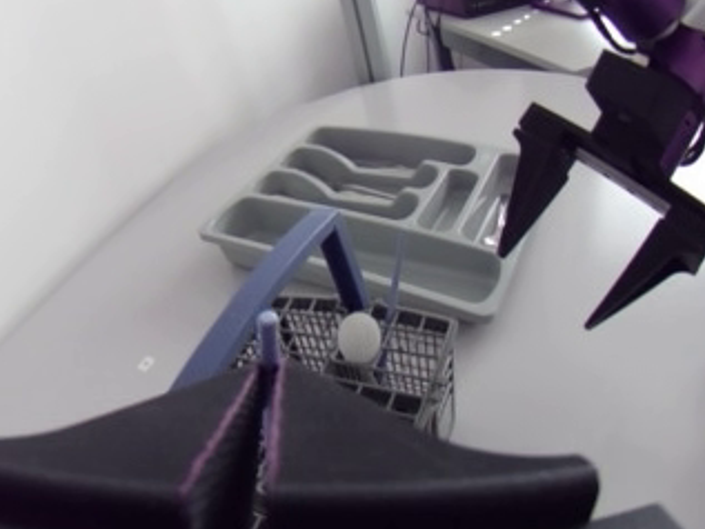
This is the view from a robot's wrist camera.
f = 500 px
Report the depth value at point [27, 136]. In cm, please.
58.9 cm.
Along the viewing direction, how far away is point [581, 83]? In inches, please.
33.1 in.
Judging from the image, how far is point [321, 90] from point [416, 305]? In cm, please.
94.1 cm.
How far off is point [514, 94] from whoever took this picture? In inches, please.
33.4 in.
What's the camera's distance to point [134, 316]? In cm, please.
57.8 cm.
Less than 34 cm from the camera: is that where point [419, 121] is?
No.
